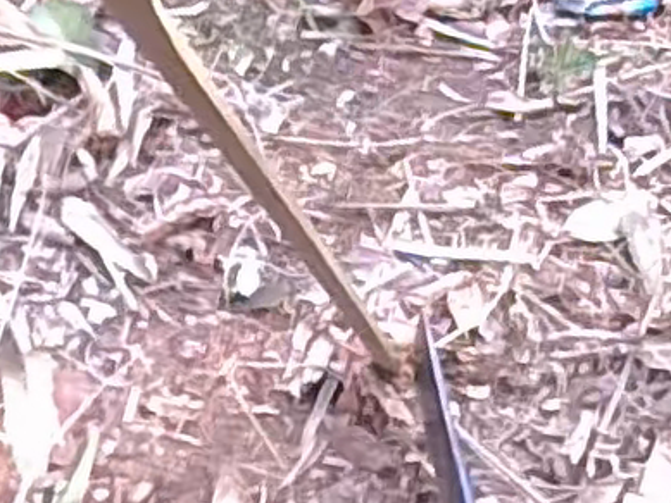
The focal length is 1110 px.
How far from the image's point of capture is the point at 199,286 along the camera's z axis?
0.782 m

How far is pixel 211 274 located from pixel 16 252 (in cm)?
14.0

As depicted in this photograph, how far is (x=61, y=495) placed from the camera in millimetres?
701

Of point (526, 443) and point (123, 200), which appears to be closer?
point (526, 443)

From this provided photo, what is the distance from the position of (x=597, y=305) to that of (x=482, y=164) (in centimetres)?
14.7

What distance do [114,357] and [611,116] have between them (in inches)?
16.73

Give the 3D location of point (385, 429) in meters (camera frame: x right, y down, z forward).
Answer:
(0.033, 0.115, 0.724)

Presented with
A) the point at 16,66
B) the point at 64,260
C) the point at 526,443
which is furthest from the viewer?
the point at 16,66

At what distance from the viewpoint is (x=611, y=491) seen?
69.8cm

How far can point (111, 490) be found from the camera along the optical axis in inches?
28.08

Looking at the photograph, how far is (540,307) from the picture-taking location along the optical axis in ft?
2.508

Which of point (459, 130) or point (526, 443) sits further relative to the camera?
point (459, 130)

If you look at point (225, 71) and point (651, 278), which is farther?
point (225, 71)

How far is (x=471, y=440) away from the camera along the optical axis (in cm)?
71.1

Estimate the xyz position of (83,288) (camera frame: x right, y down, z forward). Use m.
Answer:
(-0.170, 0.025, 0.788)

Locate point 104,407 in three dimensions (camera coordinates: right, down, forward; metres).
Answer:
(-0.145, 0.099, 0.738)

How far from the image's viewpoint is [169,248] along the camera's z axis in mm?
790

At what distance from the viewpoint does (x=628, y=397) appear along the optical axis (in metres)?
0.723

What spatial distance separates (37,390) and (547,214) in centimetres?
37.0

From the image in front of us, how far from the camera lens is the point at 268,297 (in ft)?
2.550

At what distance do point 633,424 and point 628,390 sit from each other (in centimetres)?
2.3

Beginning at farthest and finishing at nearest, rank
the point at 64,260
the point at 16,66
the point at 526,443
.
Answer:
the point at 16,66 → the point at 64,260 → the point at 526,443

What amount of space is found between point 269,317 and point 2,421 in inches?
7.04
